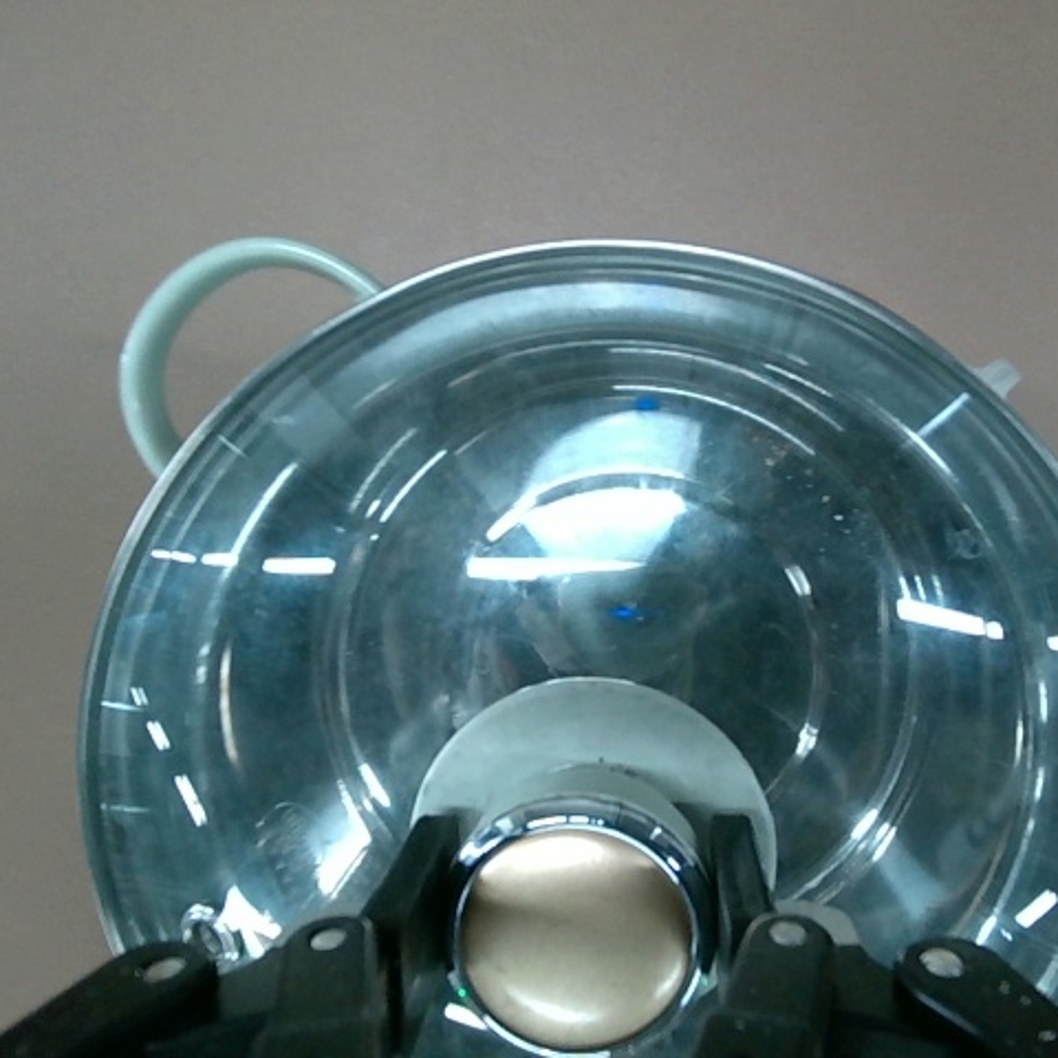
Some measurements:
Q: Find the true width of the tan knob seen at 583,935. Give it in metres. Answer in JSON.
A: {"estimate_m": 0.037}
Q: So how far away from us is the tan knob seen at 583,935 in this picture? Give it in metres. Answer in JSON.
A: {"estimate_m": 0.137}
